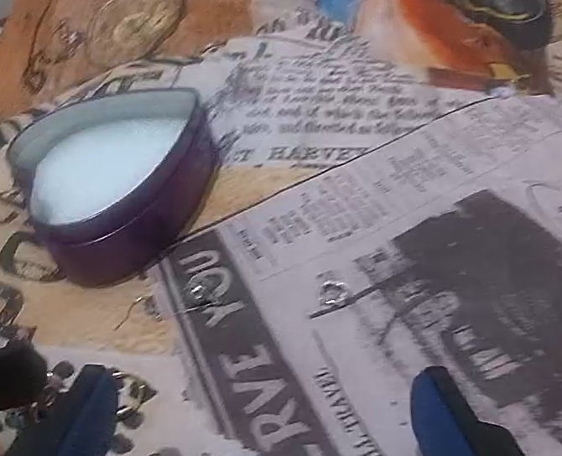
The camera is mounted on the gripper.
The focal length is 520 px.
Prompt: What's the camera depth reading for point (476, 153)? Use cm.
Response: Maybe 23.3 cm.

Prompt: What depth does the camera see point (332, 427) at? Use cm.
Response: Looks like 14.1 cm.

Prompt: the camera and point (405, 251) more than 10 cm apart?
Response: Yes

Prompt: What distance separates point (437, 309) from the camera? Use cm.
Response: About 16.8 cm.

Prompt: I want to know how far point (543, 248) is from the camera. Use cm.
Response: 17.9 cm, roughly.

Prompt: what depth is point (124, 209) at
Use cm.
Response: Roughly 19.4 cm from the viewpoint.

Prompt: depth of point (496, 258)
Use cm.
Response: Point (496, 258) sits about 18.0 cm away.

